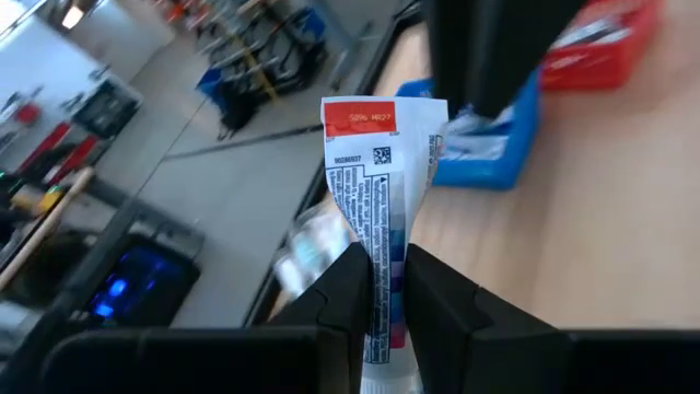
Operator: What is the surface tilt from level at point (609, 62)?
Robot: 81°
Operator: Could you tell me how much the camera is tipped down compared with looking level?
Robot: 36°
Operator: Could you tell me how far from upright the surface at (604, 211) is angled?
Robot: 90°
